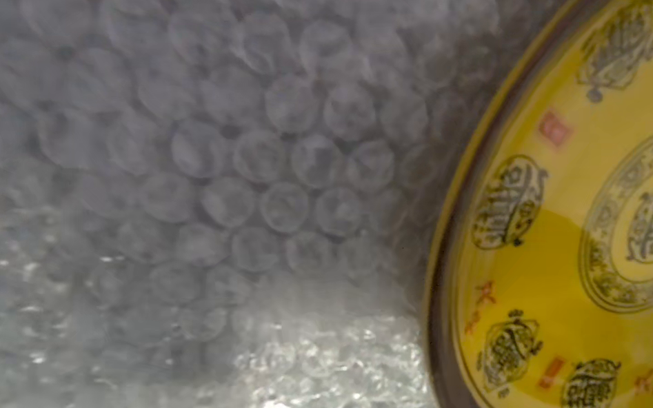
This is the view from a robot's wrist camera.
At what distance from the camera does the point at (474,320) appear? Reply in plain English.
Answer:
Estimated at 11.4 centimeters.
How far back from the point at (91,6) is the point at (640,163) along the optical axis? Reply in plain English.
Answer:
By about 2.3 centimeters.
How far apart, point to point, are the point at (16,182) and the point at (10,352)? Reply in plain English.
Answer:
I get 3.6 centimeters.
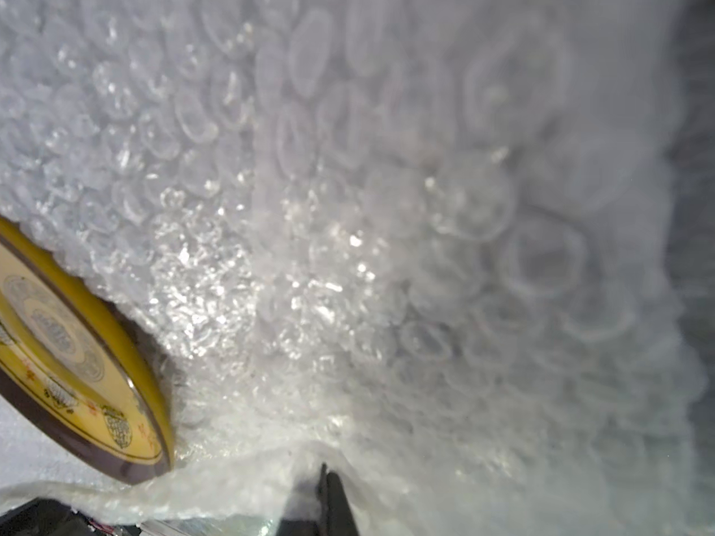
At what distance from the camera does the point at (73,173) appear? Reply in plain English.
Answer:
Estimated at 8.3 centimeters.
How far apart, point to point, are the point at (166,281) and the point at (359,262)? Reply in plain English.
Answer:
I get 5.4 centimeters.
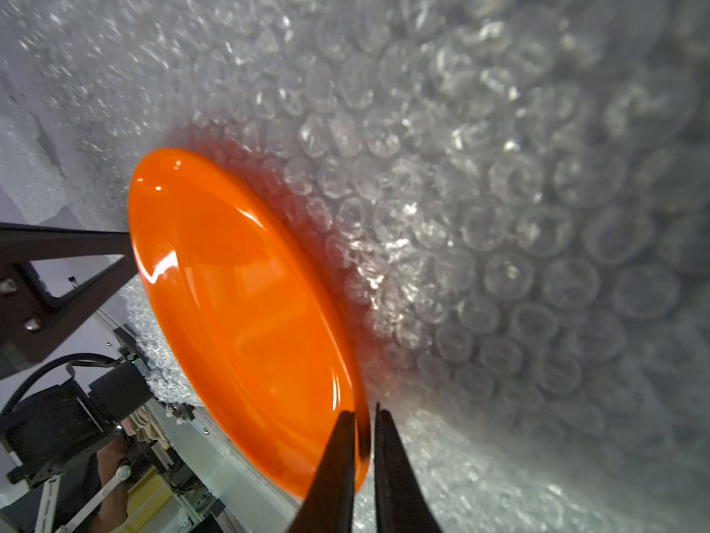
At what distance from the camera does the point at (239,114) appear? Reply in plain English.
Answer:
Estimated at 8.7 centimeters.
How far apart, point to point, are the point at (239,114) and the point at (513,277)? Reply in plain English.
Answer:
I get 8.4 centimeters.
